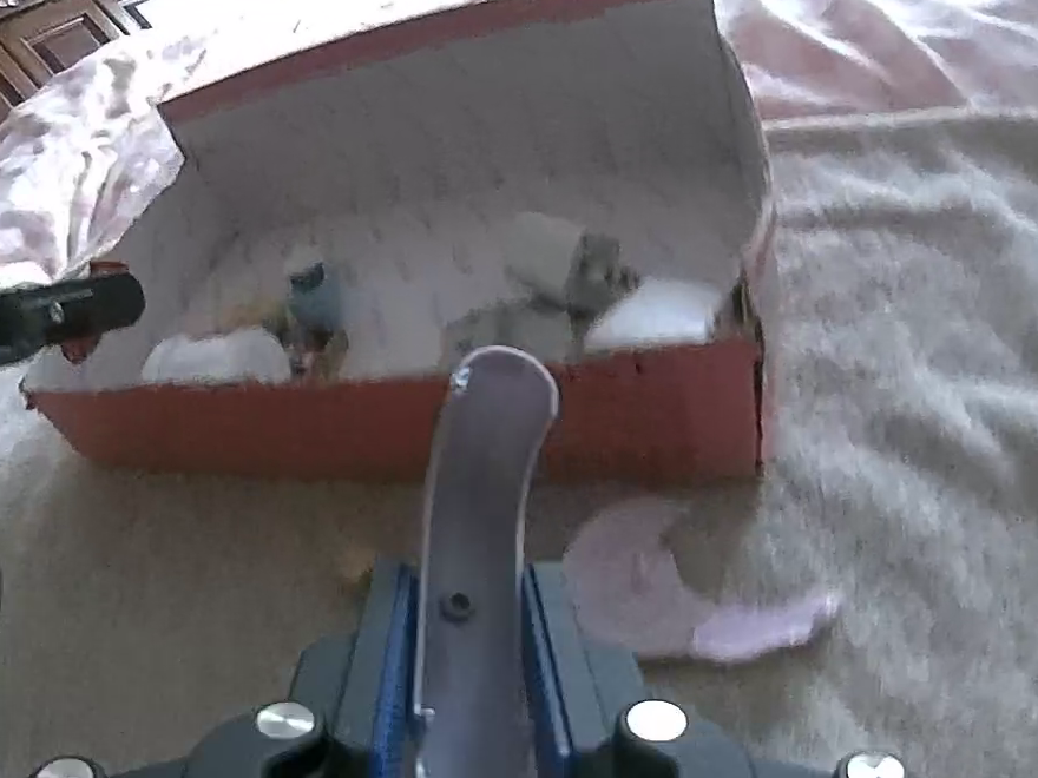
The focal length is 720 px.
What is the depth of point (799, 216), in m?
0.24
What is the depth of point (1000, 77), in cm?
25.4
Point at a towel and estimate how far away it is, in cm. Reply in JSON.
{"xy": [1019, 476], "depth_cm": 14.7}
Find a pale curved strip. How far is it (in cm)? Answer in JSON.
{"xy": [483, 535], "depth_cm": 11.1}
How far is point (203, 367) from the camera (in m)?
0.23
